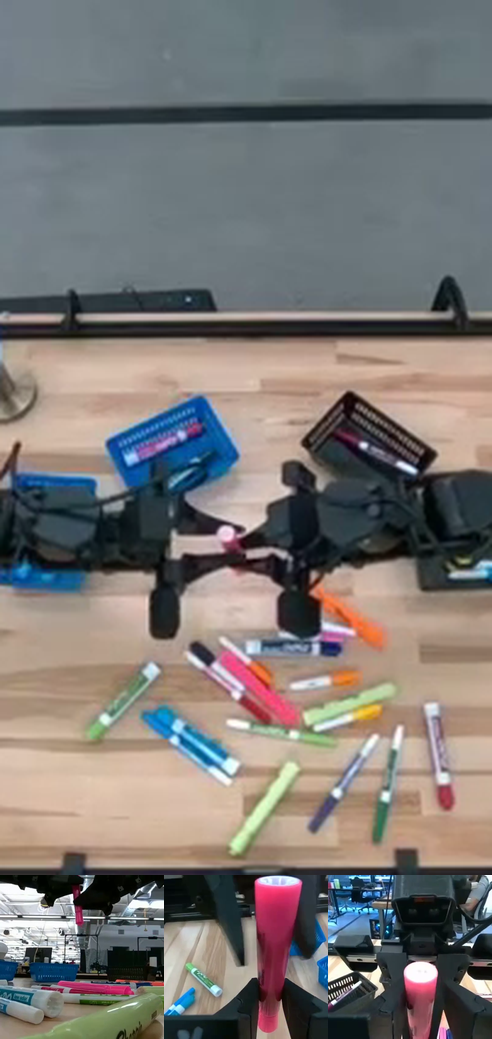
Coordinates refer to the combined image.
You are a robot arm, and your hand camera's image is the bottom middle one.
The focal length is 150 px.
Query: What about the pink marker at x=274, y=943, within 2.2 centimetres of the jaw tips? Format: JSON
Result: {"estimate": false}
